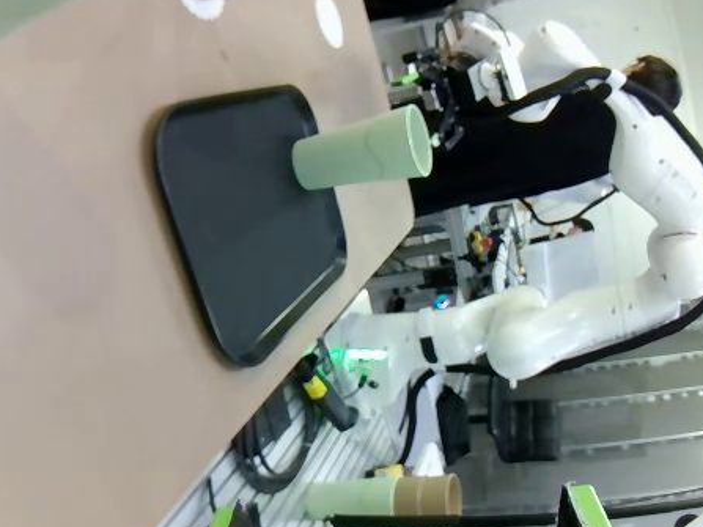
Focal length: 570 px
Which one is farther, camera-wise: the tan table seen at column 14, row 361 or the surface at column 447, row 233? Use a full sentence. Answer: Comparing the tan table seen at column 14, row 361 with the surface at column 447, row 233, the object at greater depth is the surface at column 447, row 233.
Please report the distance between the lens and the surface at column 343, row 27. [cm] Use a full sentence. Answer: Judging by eye, the surface at column 343, row 27 is 96 cm from the camera.
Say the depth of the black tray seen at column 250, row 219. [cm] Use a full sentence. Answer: The depth of the black tray seen at column 250, row 219 is 61 cm.
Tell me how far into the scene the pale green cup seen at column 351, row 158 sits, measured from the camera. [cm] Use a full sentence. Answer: Looking through the camera, the pale green cup seen at column 351, row 158 is about 68 cm away.
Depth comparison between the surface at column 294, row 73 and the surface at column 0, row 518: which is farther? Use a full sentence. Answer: Between the surface at column 294, row 73 and the surface at column 0, row 518, the one lying at greater depth is the surface at column 294, row 73.
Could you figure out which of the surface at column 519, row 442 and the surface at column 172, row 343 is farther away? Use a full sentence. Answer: Between the surface at column 519, row 442 and the surface at column 172, row 343, the more distant from the lens is the surface at column 519, row 442.
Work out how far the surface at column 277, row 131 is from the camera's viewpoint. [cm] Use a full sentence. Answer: The surface at column 277, row 131 has a depth from the camera of 69 cm.
